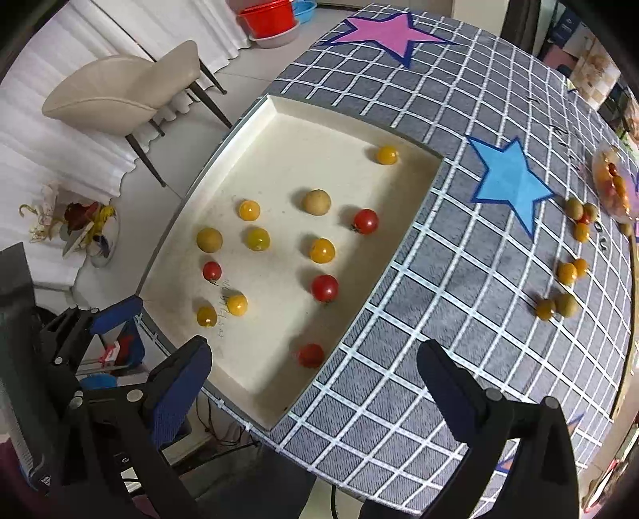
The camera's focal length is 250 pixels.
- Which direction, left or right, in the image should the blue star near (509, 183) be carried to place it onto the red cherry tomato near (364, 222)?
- Left
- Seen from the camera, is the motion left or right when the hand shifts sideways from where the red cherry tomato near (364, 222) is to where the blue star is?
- Right
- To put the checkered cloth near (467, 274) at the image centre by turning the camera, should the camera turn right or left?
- Right
